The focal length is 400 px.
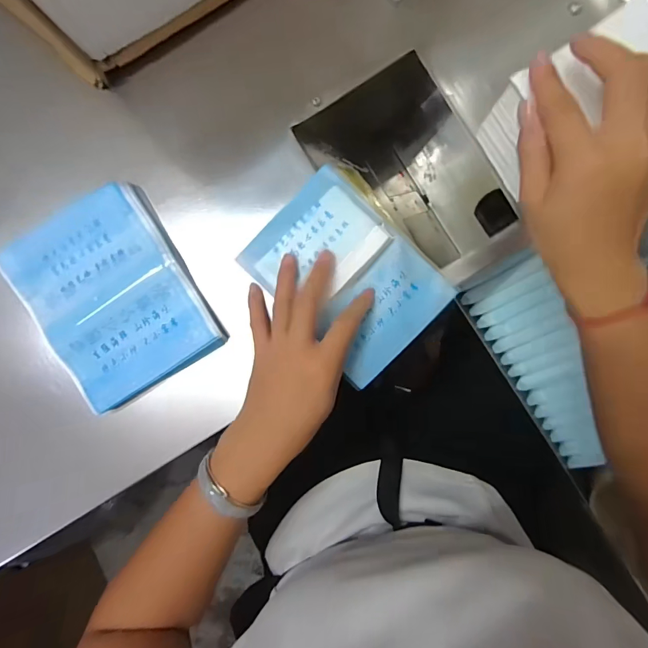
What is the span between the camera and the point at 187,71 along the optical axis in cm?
39.3

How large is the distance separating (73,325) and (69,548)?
919 mm

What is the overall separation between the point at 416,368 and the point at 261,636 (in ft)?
1.722

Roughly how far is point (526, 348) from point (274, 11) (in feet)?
1.372

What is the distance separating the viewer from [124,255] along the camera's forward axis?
0.350 m

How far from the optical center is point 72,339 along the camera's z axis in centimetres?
34.3

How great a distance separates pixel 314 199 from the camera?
34.5cm

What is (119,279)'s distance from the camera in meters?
0.347

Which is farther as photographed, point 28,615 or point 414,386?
point 28,615

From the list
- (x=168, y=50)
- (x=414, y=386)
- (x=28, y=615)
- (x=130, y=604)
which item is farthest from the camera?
(x=28, y=615)

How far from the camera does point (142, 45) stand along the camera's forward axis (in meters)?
0.364

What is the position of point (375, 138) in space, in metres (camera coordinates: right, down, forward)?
(0.064, -0.229, 0.498)

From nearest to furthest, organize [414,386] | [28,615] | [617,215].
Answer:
[617,215] → [414,386] → [28,615]

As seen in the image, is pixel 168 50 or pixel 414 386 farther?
pixel 414 386

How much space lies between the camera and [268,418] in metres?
0.310

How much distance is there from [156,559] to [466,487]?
0.930 feet

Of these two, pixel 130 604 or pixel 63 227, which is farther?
pixel 63 227

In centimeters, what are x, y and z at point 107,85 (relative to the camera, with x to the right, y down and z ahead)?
(-19.3, -21.2, 36.4)

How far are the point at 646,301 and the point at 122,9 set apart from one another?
1.485 ft

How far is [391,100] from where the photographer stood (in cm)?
47.7

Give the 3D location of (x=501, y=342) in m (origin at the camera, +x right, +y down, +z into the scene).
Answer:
(0.197, 0.020, 0.441)

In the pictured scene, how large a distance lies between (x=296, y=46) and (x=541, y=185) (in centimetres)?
28.3

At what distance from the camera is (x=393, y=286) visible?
340mm
